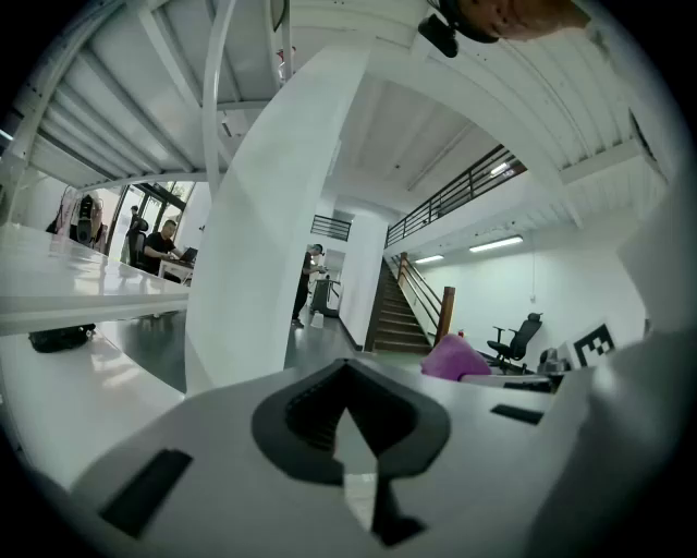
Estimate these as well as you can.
The z-distance from the camera to the spot at 339,350 is 2.18 m.
The estimated distance from the spot at 371,350 to the spot at 325,334 is 0.91 m.
The camera is separated from the spot at 325,334 by 2.81 m.
Relative to the camera, the spot at 477,315 sits at a depth of 2.96 m.
The spot at 342,243 has a depth from the camera of 5.47 m.
From the viewpoint of this photo, the spot at 371,350 is 2.32 m away.
Of the two, the spot at 488,229 and the spot at 339,324, the farther is the spot at 339,324.
The estimated distance from the spot at 339,324 to the spot at 488,229 is 3.66 m.
